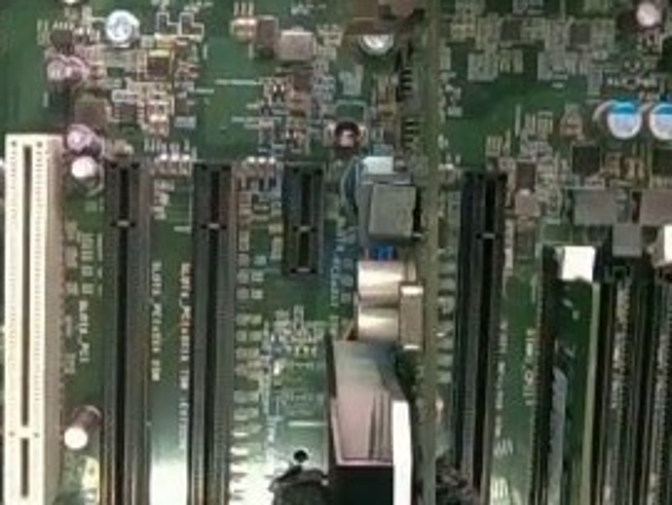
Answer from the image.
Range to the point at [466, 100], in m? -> 0.224 meters
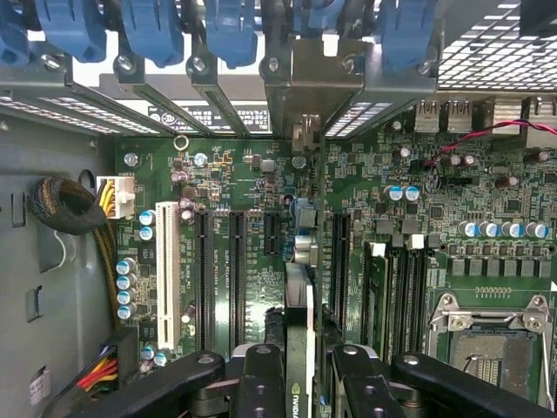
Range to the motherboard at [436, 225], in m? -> 0.205 meters
